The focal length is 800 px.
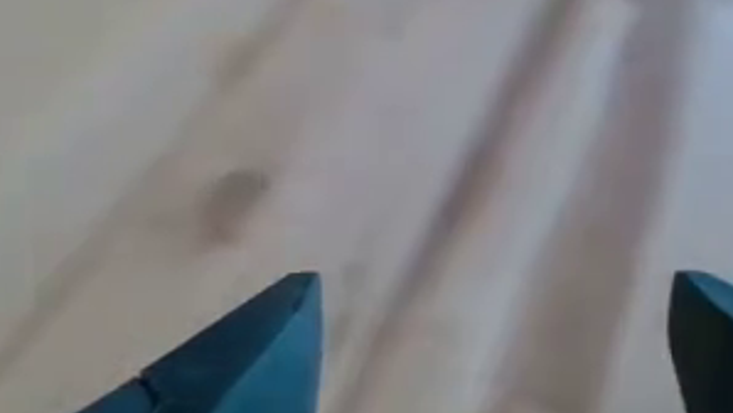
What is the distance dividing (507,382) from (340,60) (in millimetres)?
146

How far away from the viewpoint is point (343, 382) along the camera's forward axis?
26.9 centimetres

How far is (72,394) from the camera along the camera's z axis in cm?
24.4

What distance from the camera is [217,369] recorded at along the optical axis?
0.077 m

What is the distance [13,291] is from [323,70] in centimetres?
14.2

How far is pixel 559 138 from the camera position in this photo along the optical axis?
0.349 meters

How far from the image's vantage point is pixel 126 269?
266 mm

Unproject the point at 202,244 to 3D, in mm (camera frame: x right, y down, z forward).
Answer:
(-55, 13, 277)

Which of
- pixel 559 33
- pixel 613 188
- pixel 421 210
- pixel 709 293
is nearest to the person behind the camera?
pixel 709 293

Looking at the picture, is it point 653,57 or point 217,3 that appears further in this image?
point 653,57

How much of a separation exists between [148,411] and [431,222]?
24.3cm

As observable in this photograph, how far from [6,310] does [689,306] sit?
213 millimetres

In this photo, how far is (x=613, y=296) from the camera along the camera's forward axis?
0.318 meters

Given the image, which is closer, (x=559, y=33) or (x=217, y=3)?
(x=217, y=3)

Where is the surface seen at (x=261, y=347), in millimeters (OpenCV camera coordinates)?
(-10, 14, 82)

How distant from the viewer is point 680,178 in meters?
0.360

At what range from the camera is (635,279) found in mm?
326

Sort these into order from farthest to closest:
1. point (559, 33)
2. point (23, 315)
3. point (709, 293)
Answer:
point (559, 33) > point (23, 315) > point (709, 293)

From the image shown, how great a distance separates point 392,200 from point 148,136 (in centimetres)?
9.2

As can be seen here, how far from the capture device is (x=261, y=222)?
28.7 centimetres

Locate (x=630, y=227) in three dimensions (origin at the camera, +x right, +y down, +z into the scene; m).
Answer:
(0.115, 0.009, 0.337)

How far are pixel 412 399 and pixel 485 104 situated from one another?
5.36 inches

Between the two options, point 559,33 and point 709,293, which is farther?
point 559,33
